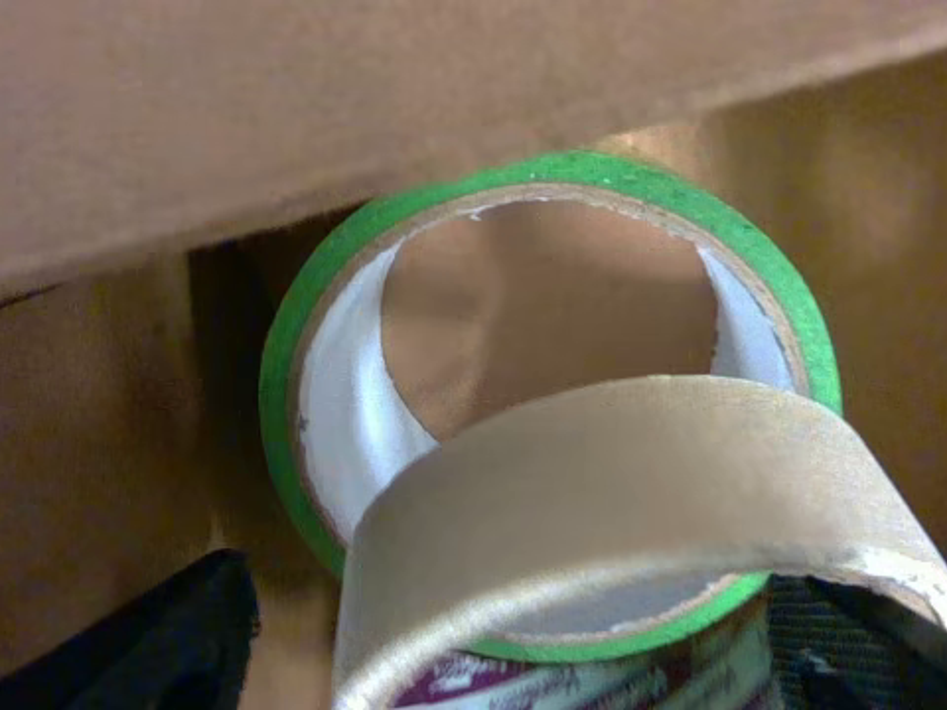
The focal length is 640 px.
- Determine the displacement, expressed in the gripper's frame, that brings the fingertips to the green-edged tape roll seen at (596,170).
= Right: 0.4in / up: 2.3in / forward: 0.5in.
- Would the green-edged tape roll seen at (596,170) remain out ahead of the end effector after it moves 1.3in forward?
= No.
